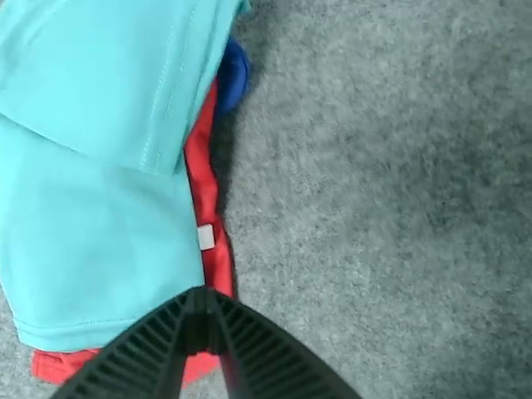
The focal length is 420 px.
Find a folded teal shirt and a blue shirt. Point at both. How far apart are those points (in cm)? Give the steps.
Folded teal shirt: at (93, 207), depth ≈ 22.3 cm
Blue shirt: at (235, 70), depth ≈ 22.8 cm
Offset across the image ≈ 10.5 cm
Depth offset = 22.8 − 22.3 = 0.5 cm
Total distance = √(offset across the image² + depth offset²) = √(10.5² + 0.5²) = 10.5 cm
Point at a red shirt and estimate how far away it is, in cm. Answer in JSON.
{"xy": [203, 201], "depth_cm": 24.0}
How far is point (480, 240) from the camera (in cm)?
21.8
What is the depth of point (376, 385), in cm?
22.9
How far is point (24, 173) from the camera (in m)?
0.224
